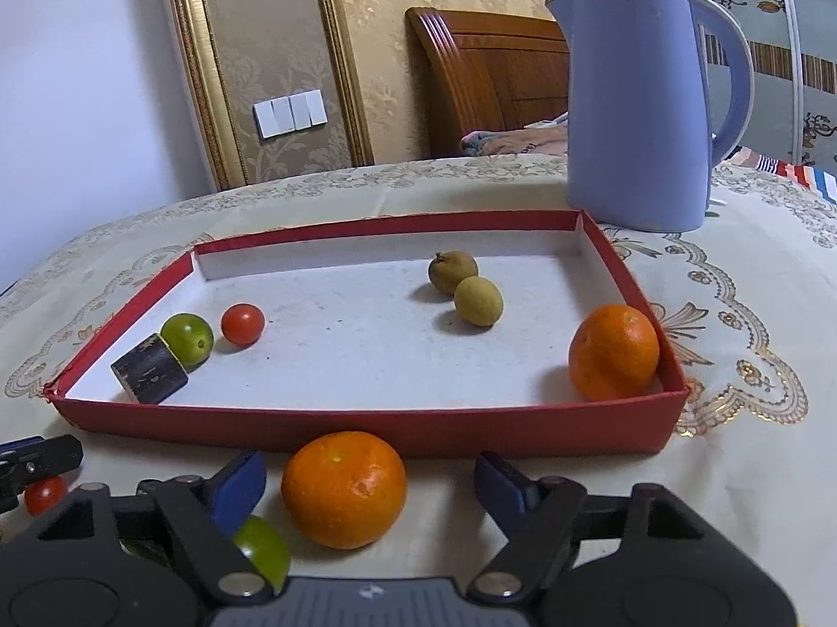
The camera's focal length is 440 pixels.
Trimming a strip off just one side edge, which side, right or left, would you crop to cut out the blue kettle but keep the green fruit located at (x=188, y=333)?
right

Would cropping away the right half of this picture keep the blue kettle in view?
no

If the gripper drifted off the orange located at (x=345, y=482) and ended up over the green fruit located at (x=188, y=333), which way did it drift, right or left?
left

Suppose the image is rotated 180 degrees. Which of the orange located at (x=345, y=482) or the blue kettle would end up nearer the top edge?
the orange

